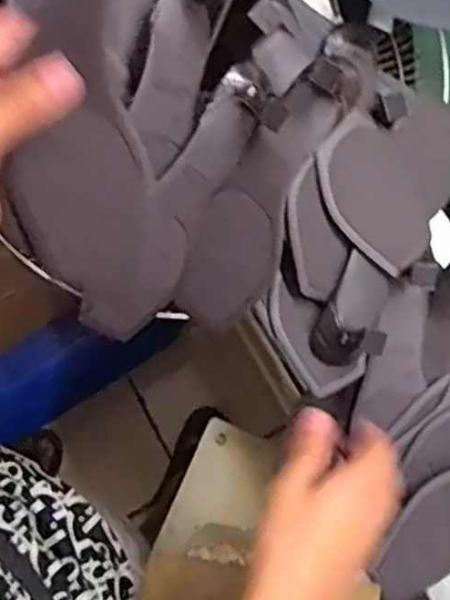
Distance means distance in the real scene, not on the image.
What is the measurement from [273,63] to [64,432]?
100.6cm

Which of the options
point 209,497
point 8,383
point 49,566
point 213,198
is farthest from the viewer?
point 8,383

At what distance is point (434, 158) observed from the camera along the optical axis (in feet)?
1.861

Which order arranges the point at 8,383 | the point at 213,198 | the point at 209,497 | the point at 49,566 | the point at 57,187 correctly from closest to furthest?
the point at 57,187
the point at 49,566
the point at 213,198
the point at 209,497
the point at 8,383

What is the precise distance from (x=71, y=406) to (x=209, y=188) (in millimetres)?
927

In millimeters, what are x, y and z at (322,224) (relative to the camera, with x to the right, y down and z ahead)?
(76, -59, 553)

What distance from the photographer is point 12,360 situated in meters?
1.160

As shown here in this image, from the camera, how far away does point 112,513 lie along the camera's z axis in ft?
4.427

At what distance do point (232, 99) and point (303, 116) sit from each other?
60mm

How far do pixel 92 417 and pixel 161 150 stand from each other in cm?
96.7

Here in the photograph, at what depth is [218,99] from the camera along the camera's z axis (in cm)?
51.1

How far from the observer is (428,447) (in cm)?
56.8

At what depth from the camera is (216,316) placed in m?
0.576

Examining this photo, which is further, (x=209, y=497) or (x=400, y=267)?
(x=209, y=497)

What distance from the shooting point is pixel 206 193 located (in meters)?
0.540

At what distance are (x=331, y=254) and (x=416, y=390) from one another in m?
0.135

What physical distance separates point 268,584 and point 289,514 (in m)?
0.041

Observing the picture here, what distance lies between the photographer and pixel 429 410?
577 mm

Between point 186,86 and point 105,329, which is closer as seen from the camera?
point 186,86

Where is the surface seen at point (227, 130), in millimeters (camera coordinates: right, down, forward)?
(2, -123, 517)

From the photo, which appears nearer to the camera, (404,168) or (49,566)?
(49,566)

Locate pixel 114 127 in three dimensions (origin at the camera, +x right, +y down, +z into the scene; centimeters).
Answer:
(-6.0, -9.5, 39.5)

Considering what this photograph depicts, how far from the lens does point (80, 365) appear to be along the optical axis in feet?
4.184
